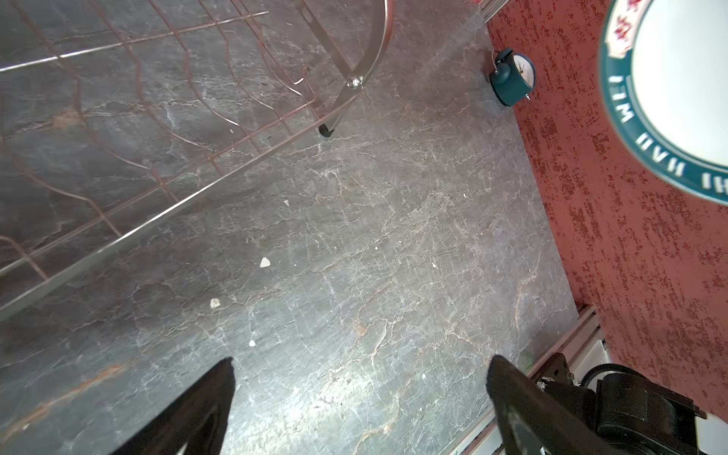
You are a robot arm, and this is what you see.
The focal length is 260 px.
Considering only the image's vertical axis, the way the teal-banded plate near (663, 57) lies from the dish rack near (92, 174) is up.
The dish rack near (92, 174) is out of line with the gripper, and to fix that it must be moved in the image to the right.
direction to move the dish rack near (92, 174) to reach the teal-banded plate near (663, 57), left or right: right
